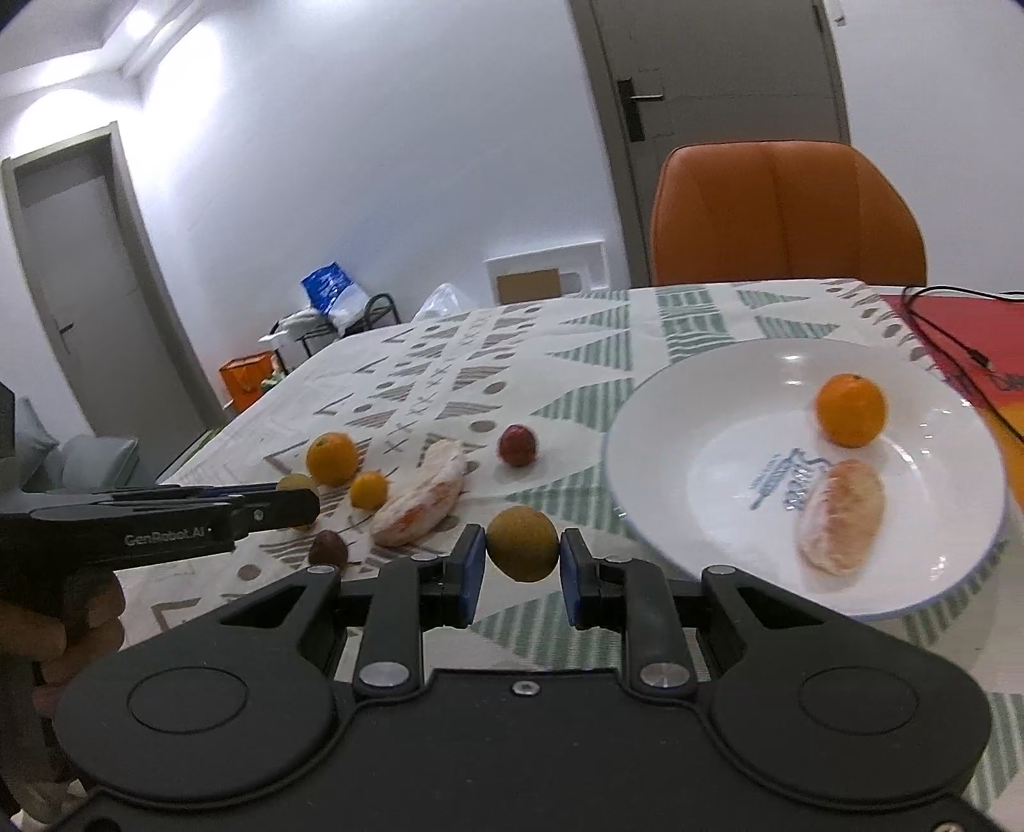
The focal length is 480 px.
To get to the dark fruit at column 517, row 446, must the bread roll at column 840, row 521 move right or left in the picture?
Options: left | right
left
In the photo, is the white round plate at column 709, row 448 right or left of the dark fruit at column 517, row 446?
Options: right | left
right
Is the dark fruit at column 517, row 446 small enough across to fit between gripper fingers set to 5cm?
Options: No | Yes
Yes
